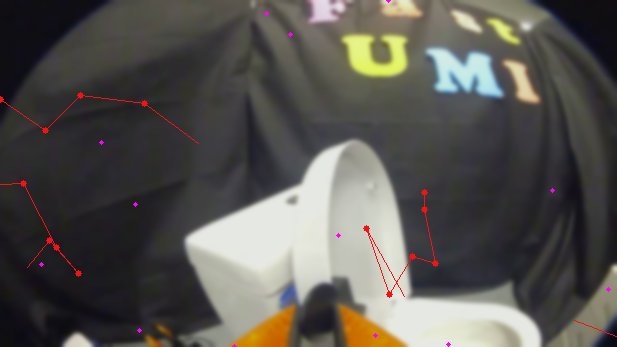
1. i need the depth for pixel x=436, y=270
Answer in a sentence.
Its depth is about 948 mm.
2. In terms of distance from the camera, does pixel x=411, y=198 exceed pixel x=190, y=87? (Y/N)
Y
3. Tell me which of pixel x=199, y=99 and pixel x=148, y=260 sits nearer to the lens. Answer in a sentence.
The nearer one is pixel x=148, y=260.
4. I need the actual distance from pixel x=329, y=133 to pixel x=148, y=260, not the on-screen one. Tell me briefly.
Roughly 986 mm.
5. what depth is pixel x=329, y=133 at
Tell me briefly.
1032 mm, roughly.
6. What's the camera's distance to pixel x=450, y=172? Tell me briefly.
Estimated at 897 mm.
